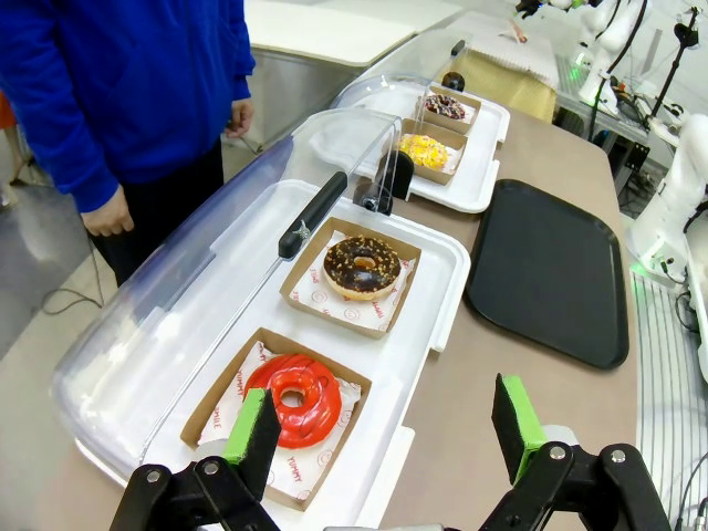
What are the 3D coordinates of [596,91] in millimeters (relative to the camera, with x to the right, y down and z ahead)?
(1099, -816, 1452)

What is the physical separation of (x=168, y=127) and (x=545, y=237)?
0.657 m

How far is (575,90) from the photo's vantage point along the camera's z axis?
1547 mm

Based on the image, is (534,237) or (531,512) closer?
(531,512)

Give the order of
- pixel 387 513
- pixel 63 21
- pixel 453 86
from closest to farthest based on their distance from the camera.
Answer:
pixel 387 513 → pixel 63 21 → pixel 453 86

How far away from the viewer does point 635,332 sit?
0.507 meters

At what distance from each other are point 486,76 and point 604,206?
3.809 feet

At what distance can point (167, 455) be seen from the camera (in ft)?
1.077

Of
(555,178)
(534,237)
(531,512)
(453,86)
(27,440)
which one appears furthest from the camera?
(27,440)

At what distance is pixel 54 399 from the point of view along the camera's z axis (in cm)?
31.4

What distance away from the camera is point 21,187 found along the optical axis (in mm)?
1760

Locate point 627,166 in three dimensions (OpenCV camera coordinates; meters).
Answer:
(1.401, -0.538, 1.669)

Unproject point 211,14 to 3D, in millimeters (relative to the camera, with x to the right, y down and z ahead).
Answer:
(-237, -428, 543)

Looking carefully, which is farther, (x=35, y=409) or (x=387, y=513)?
(x=35, y=409)

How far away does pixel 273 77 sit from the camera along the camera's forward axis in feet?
6.503

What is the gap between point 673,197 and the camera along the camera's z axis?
2.375 feet

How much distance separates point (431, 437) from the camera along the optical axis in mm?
383

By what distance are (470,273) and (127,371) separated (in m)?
0.442

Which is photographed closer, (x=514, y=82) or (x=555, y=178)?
(x=555, y=178)

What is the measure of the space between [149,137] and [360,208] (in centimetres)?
37.2

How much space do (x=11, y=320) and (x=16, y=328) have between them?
58 millimetres

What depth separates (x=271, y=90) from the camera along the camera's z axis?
6.647ft

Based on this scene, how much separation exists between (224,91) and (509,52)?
147.3 centimetres
